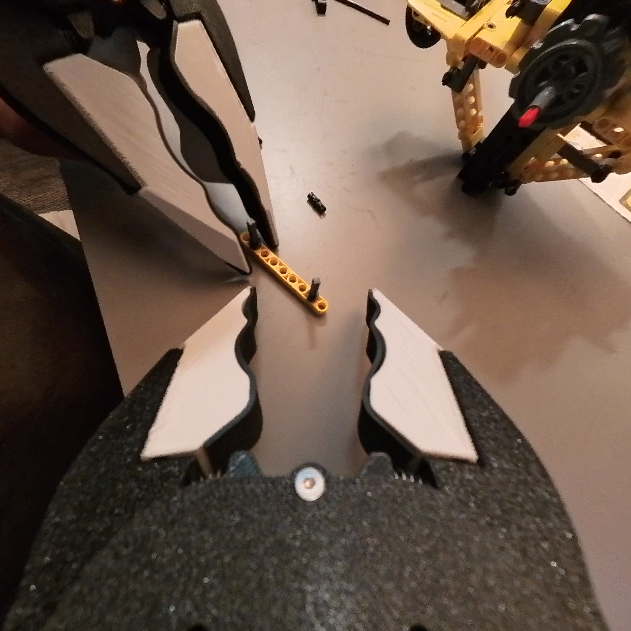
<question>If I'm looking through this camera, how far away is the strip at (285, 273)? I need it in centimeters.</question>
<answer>16.7</answer>
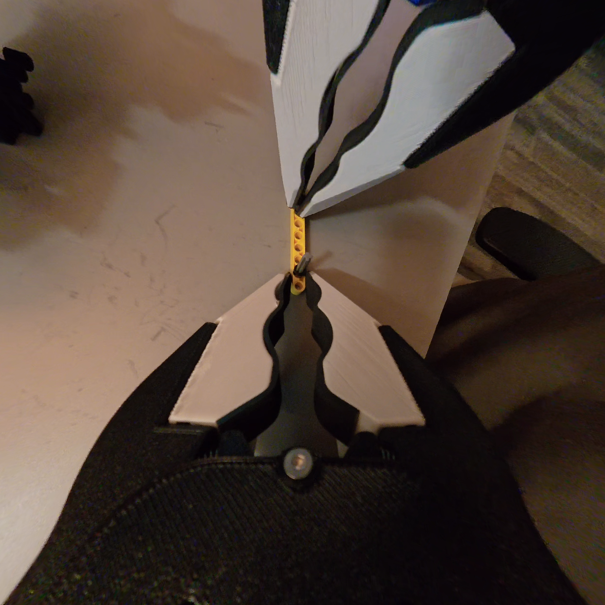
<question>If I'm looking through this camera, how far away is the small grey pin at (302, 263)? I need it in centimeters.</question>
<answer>13.3</answer>
